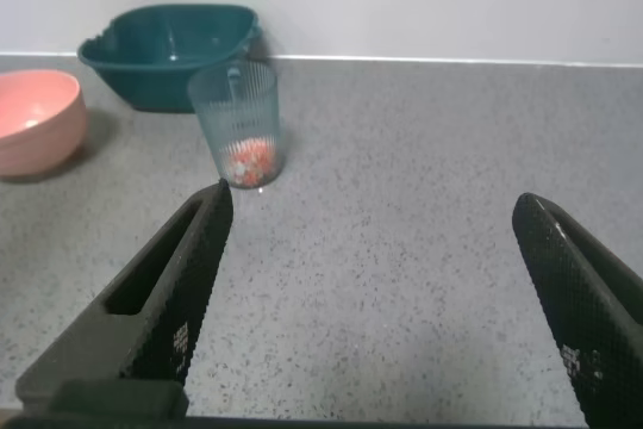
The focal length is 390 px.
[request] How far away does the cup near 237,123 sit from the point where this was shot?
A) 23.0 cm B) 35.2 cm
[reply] B)
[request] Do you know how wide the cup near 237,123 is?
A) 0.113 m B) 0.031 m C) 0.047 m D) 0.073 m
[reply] D)
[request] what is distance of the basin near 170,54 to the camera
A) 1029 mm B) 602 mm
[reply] B)
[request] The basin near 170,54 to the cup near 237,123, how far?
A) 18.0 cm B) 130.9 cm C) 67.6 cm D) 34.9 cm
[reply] D)
